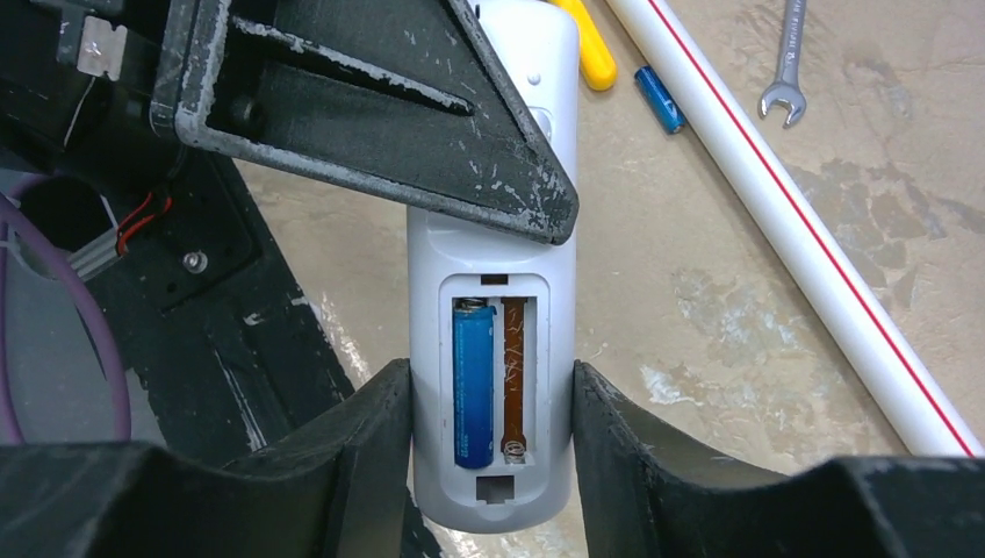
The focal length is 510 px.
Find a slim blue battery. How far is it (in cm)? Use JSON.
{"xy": [473, 316], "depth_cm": 12.3}
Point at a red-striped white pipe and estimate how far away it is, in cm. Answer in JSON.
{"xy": [925, 419], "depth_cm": 22.4}
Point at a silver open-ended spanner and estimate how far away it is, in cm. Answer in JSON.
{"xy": [784, 95], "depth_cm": 28.5}
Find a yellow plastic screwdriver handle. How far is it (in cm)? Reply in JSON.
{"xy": [599, 70], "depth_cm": 28.8}
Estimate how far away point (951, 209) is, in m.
0.266
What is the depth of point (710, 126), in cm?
26.7
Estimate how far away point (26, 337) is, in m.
0.306
